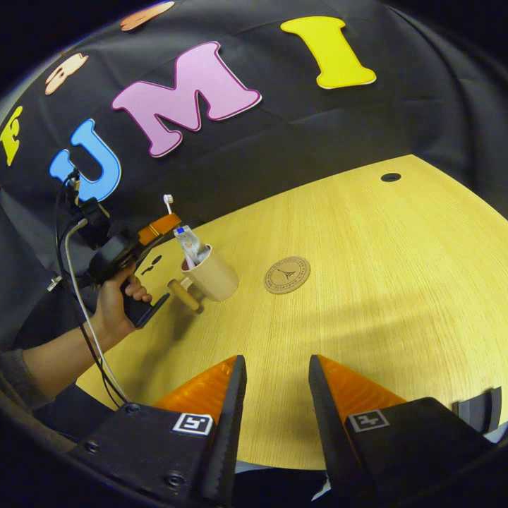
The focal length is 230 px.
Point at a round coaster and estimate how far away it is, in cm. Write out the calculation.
Position in the image: (286, 275)
Endpoints: (264, 286), (309, 264)
Span in the image = sqrt((309 - 264)^2 + (286 - 264)^2) = 50 px
Actual span: about 9.0 cm
Distance from the camera = focal length * actual span / span in the image = 230 * 9.0 / 50 = 41.4 cm
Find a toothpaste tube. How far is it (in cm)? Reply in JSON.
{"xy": [188, 241], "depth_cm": 36.5}
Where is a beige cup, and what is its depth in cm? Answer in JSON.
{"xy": [211, 274], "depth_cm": 39.3}
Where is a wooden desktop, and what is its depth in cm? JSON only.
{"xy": [419, 282], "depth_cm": 25.3}
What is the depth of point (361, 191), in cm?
49.2
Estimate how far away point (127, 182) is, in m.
0.611
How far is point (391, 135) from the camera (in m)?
0.491
